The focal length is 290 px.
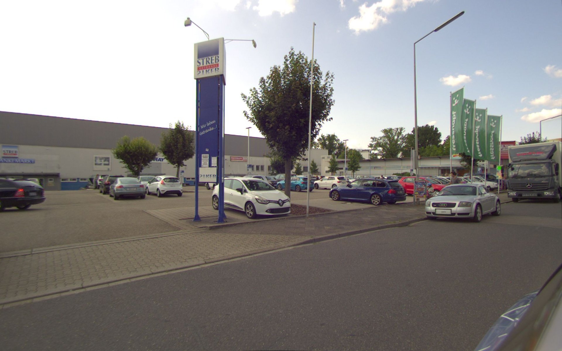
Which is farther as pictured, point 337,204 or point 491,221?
point 337,204

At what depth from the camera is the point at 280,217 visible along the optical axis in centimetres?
1043

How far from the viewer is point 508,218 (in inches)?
417

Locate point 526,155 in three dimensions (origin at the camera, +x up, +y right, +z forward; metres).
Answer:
(0.98, 15.49, 18.05)

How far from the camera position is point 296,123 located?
1320 centimetres

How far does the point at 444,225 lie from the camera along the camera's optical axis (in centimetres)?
940

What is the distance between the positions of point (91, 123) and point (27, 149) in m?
10.4

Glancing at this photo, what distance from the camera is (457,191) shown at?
12.4 meters

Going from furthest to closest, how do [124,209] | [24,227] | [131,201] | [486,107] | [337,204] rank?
[486,107], [131,201], [337,204], [124,209], [24,227]

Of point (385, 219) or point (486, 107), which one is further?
point (486, 107)

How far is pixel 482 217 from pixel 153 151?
125 ft

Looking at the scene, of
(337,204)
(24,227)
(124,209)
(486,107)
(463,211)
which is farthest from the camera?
(486,107)

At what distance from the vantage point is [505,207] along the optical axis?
47.4ft

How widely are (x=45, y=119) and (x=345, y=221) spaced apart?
196 feet

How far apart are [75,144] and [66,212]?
50.4 m

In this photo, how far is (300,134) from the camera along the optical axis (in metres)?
13.9

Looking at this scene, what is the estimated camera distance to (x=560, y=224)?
910 centimetres

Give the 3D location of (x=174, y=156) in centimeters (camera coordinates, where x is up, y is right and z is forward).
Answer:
(134, -890, 2530)

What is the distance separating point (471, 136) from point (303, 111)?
15.7 meters

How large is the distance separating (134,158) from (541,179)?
3991 cm

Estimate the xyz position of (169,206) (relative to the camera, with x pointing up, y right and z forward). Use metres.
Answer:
(-1.58, -5.08, 13.73)

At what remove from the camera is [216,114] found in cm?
988

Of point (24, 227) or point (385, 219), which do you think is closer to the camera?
point (24, 227)
